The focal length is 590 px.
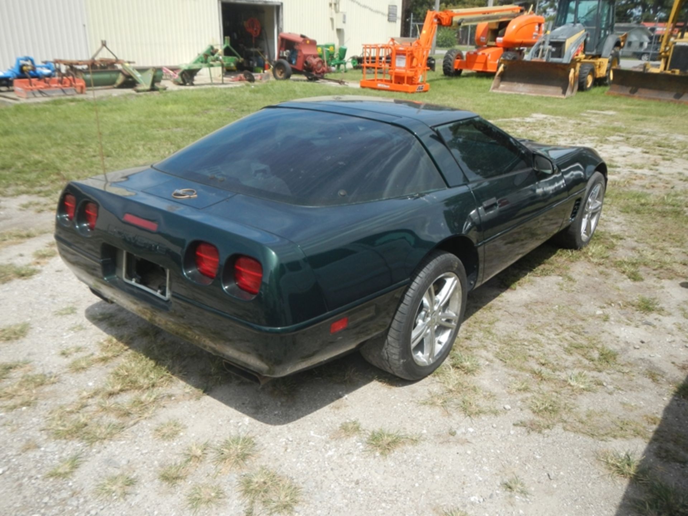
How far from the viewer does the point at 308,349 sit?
2.49 metres

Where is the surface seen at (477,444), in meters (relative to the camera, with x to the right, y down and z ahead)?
(0.63, 0.88, 2.76)

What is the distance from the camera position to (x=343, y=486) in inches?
97.3

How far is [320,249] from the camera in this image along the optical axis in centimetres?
247

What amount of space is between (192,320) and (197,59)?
16.8 m

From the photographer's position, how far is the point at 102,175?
3.30 meters

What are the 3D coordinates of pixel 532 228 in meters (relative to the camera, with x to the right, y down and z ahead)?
(1.31, -0.21, 4.06)

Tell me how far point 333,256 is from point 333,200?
0.41 m

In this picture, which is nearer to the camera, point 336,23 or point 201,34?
point 201,34

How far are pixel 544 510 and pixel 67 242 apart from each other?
104 inches

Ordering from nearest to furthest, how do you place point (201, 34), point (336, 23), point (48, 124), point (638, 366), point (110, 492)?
point (110, 492)
point (638, 366)
point (48, 124)
point (201, 34)
point (336, 23)

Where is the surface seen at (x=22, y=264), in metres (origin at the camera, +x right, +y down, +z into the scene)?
(-2.45, 0.05, 4.46)

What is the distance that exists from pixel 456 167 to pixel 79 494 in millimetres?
2528

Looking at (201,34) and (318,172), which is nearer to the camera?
(318,172)

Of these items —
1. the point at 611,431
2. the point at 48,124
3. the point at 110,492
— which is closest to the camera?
the point at 110,492

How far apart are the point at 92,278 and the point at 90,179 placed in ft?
1.80

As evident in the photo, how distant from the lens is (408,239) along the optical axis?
287 cm

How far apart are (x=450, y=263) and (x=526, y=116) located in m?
10.8

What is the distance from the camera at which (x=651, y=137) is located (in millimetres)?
11156

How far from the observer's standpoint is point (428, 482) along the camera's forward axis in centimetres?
251

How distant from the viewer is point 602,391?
127 inches

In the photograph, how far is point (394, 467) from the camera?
2.59 m

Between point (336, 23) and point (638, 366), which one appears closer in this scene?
point (638, 366)
